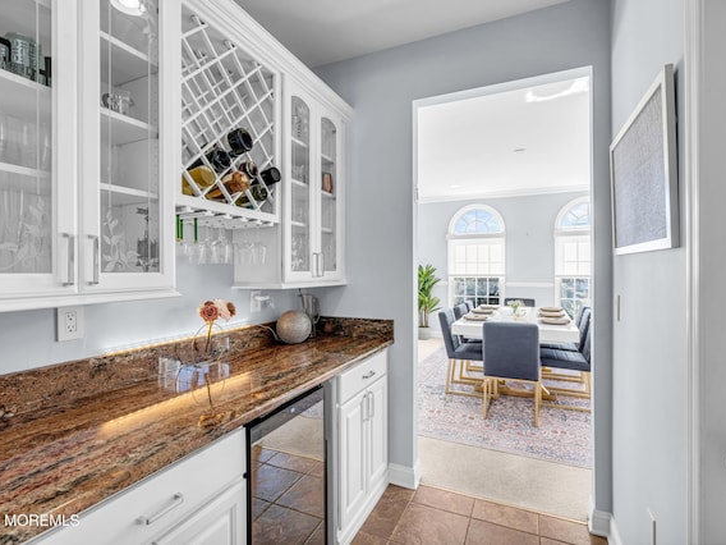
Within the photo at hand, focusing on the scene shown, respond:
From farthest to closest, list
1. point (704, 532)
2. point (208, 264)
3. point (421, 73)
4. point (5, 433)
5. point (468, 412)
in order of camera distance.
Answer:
point (468, 412) > point (421, 73) > point (208, 264) > point (5, 433) > point (704, 532)

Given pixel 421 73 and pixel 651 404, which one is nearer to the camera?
pixel 651 404

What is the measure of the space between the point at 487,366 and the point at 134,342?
272 cm

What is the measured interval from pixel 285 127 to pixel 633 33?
1.50 m

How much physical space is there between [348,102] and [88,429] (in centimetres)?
218

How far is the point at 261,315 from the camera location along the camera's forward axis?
2.26 metres

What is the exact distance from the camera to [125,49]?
1.20 meters

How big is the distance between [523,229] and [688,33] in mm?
6172

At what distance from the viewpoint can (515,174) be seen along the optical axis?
18.2 feet

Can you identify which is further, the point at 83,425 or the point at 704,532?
the point at 83,425

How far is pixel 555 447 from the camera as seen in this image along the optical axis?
2777 mm

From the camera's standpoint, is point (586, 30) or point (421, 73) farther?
point (421, 73)

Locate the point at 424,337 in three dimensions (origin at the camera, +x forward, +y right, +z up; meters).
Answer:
(7.08, 1.16, -1.21)

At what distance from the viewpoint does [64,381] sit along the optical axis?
1275 millimetres

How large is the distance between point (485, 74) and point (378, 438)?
2.13m

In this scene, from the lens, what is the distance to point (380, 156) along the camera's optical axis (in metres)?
2.36

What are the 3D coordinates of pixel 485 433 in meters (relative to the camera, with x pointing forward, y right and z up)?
(3.00, 0.97, -1.27)

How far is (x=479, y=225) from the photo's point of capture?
23.2 ft

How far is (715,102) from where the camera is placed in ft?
2.86

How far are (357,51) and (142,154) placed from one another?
1.64 metres

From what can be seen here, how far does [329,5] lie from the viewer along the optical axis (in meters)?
1.96

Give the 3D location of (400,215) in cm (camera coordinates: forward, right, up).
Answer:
(230, 23, 35)

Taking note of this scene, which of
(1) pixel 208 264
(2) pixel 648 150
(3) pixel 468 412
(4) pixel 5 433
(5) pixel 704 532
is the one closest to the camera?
(5) pixel 704 532
